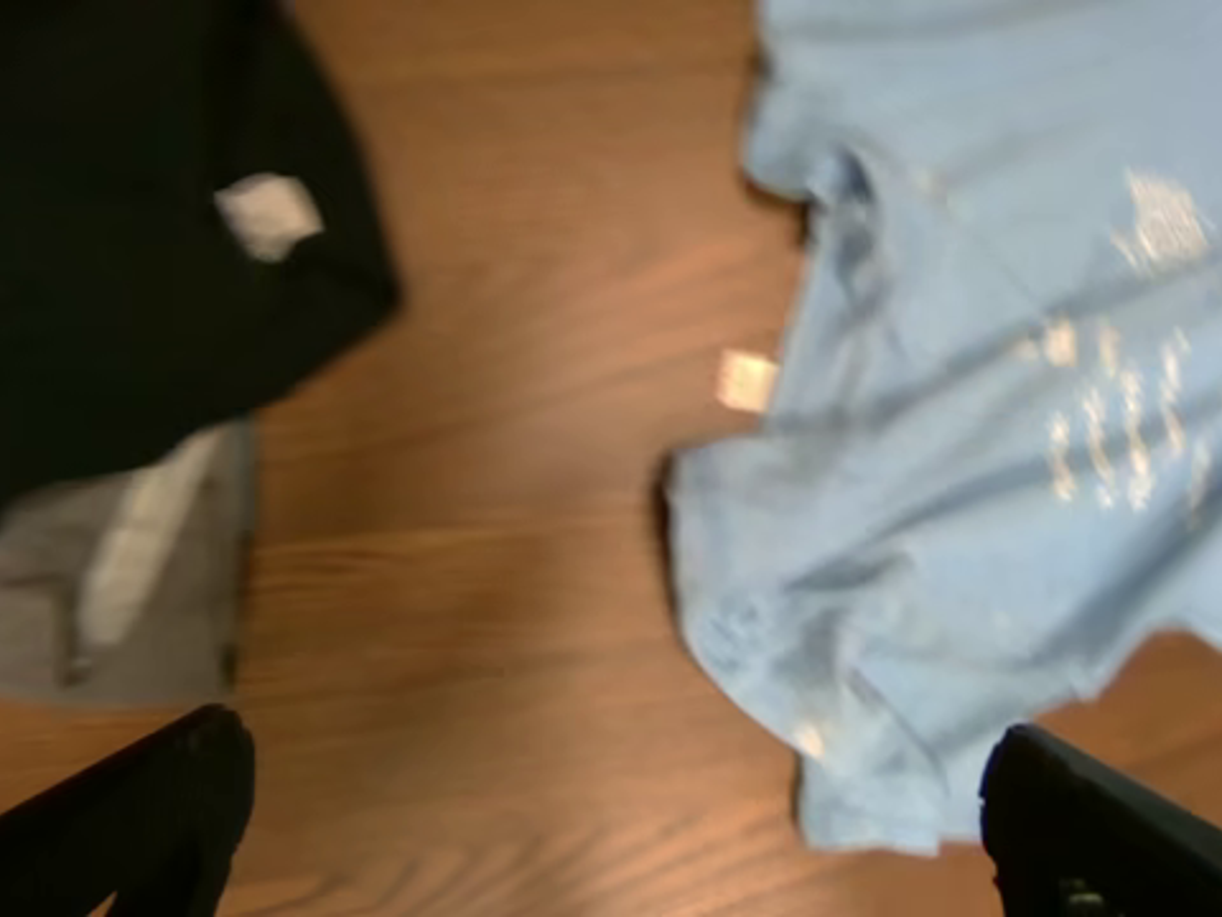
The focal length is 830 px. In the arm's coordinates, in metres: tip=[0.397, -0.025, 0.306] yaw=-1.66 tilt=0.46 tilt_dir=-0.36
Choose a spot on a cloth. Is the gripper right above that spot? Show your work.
Cloth: at (1088, 449)
Going straight down, the gripper lands at: (541, 518)
Offset right in the picture ≈ 0.293 m
Offset up in the picture ≈ 0.036 m
Picture right, in the arm's axes = (cos(yaw), sin(yaw)) = (cos(-1.66), sin(-1.66)) = (-0.089, -0.996)
Picture up, in the arm's axes = (-sin(yaw), cos(yaw)) = (0.996, -0.089)
Move = offset right · picture right + offset up · picture up = 0.293 · (-0.089, -0.996) + 0.036 · (0.996, -0.089) = (0.010, -0.295) m
Target = tip + move = (0.397, -0.025) + (0.010, -0.295) = (0.407, -0.320) m
Distance to move = √(0.010² + (-0.295)²) = 0.295 m
Lined up (within 0.02 m)? 0.295 ≥ 0.02, so no
